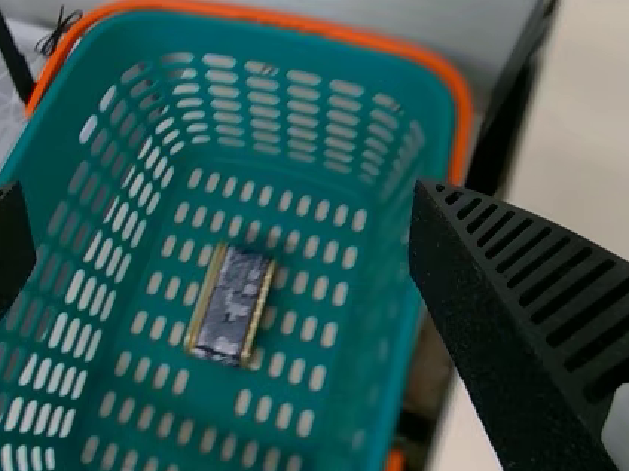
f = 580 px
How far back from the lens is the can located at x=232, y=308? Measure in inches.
18.5 inches
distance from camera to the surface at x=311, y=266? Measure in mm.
538 millimetres
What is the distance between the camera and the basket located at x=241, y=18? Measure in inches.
16.2 inches
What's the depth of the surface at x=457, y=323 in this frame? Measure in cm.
11.2 centimetres
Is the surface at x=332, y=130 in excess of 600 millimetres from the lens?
no
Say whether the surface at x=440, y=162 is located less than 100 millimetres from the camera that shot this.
no
